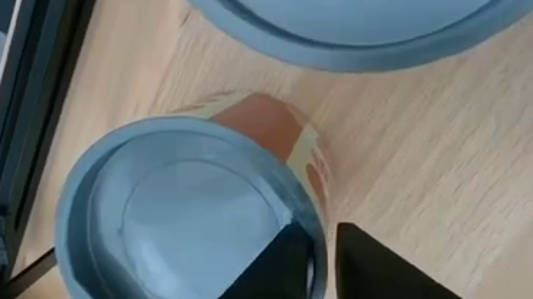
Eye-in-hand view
fingertip move to the short orange-sided can at x=169, y=220 - Left 0.04 metres, up 0.00 metres, forward 0.00 metres.
